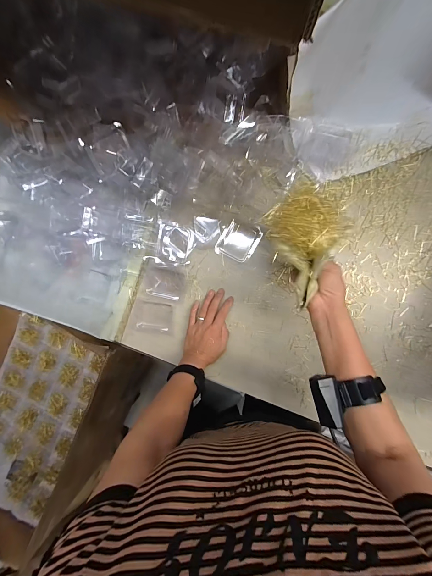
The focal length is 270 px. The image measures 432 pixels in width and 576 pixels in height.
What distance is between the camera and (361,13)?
387mm

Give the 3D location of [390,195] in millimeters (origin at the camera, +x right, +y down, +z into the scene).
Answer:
(354, -188, 543)

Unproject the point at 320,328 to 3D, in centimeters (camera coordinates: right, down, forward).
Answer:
(16.5, 6.3, 42.3)

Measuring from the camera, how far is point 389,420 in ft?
1.186

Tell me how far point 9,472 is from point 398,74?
127.9cm

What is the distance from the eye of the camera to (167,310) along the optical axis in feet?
1.939

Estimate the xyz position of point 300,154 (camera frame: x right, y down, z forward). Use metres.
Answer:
(0.167, -0.262, 0.529)

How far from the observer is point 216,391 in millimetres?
646

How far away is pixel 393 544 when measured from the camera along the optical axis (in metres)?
0.200

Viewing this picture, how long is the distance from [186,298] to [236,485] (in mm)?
377

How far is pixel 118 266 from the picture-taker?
59.4 cm

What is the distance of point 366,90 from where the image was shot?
1.611 feet

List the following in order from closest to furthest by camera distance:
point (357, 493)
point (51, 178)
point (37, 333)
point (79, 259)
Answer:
1. point (357, 493)
2. point (51, 178)
3. point (79, 259)
4. point (37, 333)

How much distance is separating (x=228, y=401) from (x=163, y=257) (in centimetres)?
37.8

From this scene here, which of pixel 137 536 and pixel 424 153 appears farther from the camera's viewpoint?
pixel 424 153

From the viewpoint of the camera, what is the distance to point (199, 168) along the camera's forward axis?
1.768 ft

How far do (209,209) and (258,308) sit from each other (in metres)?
0.236

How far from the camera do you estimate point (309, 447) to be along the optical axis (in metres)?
0.281

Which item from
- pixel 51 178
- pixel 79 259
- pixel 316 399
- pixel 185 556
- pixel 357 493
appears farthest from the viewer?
pixel 79 259

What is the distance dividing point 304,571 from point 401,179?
627 millimetres

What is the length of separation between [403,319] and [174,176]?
55.1cm

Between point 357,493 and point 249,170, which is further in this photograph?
point 249,170
